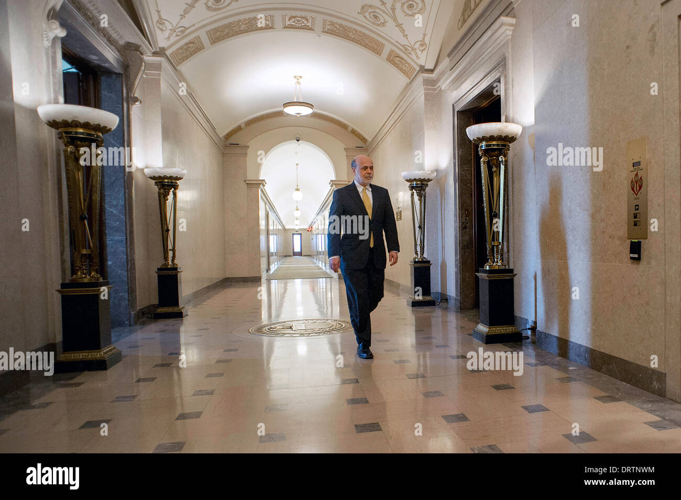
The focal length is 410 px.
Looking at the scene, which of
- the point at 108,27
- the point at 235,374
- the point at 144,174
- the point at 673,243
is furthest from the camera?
the point at 144,174

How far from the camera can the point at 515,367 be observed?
3582 millimetres

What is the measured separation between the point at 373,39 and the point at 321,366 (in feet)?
23.2

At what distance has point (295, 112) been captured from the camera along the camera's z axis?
36.1 feet

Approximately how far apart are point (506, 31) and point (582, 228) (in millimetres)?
2820

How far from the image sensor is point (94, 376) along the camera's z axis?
11.9ft

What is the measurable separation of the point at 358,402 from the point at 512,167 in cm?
365

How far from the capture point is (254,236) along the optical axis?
13.9 meters

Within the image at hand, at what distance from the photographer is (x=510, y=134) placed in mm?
4402

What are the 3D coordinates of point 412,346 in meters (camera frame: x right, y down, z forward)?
(0.76, 1.02, 4.39)

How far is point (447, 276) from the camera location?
755 centimetres

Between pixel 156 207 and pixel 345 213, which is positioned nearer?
pixel 345 213

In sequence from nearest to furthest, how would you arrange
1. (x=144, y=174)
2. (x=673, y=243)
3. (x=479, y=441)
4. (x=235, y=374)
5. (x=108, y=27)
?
(x=479, y=441) < (x=673, y=243) < (x=235, y=374) < (x=108, y=27) < (x=144, y=174)

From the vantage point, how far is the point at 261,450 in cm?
216

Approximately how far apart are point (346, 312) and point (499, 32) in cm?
449

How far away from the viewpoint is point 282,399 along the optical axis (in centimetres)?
293

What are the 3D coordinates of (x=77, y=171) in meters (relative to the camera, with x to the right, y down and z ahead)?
(-2.45, -0.73, 3.86)

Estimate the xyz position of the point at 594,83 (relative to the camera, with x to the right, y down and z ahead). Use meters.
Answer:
(2.09, -1.37, 3.41)

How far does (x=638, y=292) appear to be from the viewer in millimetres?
2992

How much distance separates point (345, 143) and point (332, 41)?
542 cm
